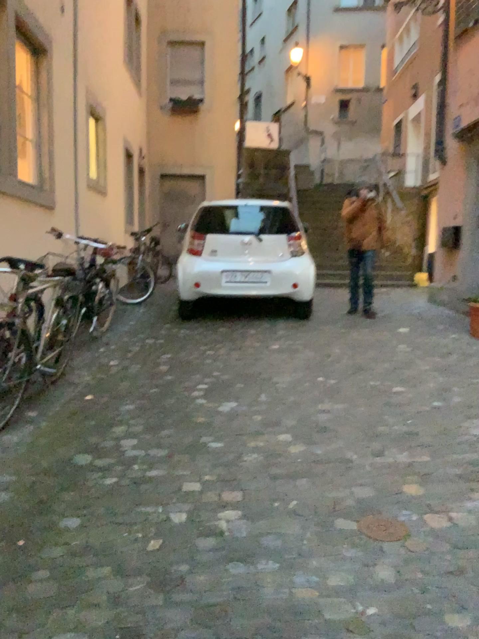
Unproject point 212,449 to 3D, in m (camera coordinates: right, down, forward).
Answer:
(-0.14, 0.74, 2.89)

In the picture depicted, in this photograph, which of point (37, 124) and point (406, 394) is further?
point (37, 124)

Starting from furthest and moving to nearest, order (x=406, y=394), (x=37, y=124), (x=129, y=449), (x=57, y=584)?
(x=37, y=124) > (x=406, y=394) > (x=129, y=449) > (x=57, y=584)

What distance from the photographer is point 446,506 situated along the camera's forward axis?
2.30m

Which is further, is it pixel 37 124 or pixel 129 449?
pixel 37 124

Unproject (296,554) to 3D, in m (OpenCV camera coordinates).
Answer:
(0.22, 0.90, 1.98)

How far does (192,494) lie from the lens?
242cm

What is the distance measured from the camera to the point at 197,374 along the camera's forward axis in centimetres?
423

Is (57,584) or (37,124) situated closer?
(57,584)

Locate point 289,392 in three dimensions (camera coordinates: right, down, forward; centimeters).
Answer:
(37, 57, 381)

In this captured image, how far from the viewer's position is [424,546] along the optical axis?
79.4 inches

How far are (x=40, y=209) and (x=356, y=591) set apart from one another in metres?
3.85

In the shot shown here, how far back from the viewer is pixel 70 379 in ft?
13.3

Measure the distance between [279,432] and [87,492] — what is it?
1156 mm

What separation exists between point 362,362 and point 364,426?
145 centimetres

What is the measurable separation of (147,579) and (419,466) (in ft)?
4.85

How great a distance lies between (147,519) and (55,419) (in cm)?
132

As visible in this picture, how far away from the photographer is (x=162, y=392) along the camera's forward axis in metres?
3.83

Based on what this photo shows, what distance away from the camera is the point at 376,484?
8.14 feet

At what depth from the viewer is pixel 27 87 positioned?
161 inches

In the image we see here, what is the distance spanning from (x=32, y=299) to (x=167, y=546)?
2.15m

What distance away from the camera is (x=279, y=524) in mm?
2170

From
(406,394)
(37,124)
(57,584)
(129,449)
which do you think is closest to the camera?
(57,584)
